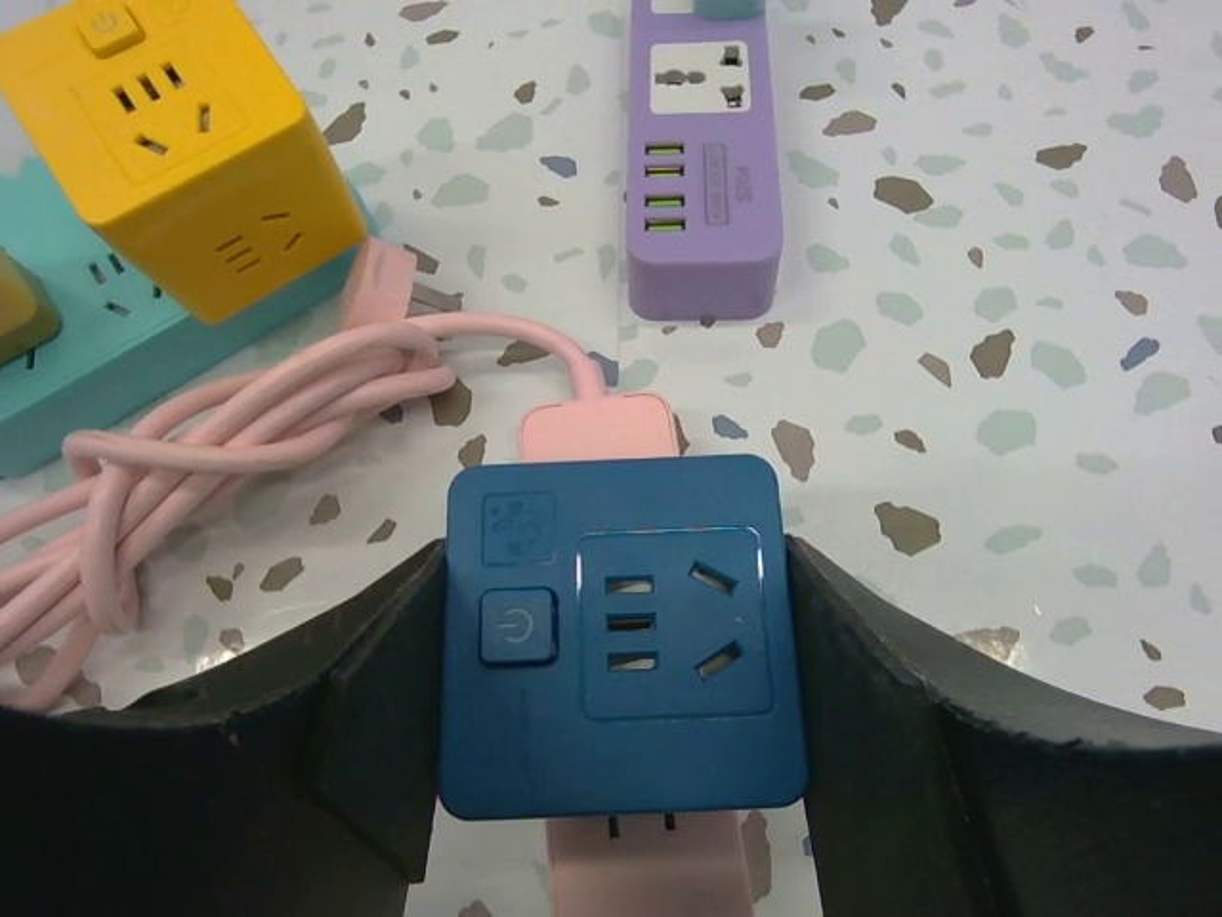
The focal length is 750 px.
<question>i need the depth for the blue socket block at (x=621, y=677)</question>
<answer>I'd say 12.1 centimeters.</answer>
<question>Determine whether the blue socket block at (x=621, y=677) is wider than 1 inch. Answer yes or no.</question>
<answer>yes</answer>
